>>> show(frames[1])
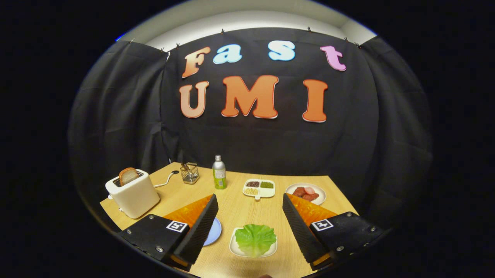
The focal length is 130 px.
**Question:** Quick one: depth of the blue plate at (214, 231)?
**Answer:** The distance from the camera to the blue plate at (214, 231) is 293 mm.

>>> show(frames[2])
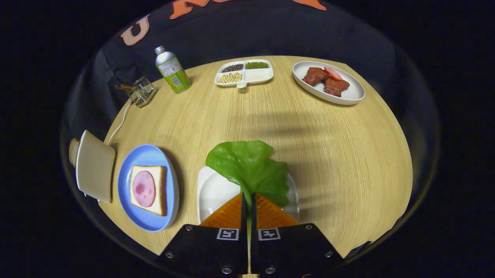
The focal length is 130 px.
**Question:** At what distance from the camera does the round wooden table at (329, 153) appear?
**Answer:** The round wooden table at (329, 153) appears at a camera distance of 179 mm.

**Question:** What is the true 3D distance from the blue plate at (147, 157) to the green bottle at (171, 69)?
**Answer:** The 3D distance between the blue plate at (147, 157) and the green bottle at (171, 69) comes to 267 mm.

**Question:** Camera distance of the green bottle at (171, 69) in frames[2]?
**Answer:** From where the picture was taken, the green bottle at (171, 69) in frames[2] is about 261 mm away.

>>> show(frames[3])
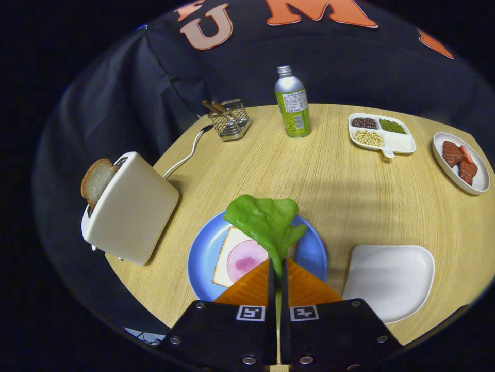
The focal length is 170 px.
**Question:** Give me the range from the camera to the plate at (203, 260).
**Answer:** From where the picture was taken, the plate at (203, 260) is about 243 mm away.

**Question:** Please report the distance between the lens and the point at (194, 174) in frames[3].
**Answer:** The point at (194, 174) in frames[3] is at a depth of 438 mm.

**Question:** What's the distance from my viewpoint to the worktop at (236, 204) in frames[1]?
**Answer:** The z-distance from the camera to the worktop at (236, 204) in frames[1] is 464 mm.

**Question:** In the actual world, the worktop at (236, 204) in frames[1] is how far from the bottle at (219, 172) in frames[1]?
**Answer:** The distance separating the worktop at (236, 204) in frames[1] and the bottle at (219, 172) in frames[1] is roughly 189 mm.

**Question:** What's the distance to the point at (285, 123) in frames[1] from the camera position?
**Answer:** The point at (285, 123) in frames[1] has a depth from the camera of 762 mm.

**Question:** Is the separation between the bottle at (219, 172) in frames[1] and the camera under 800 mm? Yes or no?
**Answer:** yes

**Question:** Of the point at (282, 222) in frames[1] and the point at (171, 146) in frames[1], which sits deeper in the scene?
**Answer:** Ranking the point at (282, 222) in frames[1] and the point at (171, 146) in frames[1] by depth, the farther comes out as the point at (171, 146) in frames[1].

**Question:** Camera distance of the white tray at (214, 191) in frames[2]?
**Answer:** The camera sees the white tray at (214, 191) in frames[2] at a depth of 170 mm.

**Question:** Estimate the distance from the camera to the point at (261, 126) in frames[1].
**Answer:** From the lens, the point at (261, 126) in frames[1] is about 798 mm away.

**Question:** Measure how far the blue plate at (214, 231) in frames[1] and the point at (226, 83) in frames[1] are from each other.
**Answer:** Measured point to point, the blue plate at (214, 231) in frames[1] and the point at (226, 83) in frames[1] are 947 mm apart.

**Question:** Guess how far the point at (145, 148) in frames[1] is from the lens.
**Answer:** Along the camera's viewing axis, the point at (145, 148) in frames[1] is 894 mm out.

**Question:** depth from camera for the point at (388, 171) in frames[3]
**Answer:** The distance from the camera to the point at (388, 171) in frames[3] is 230 mm.

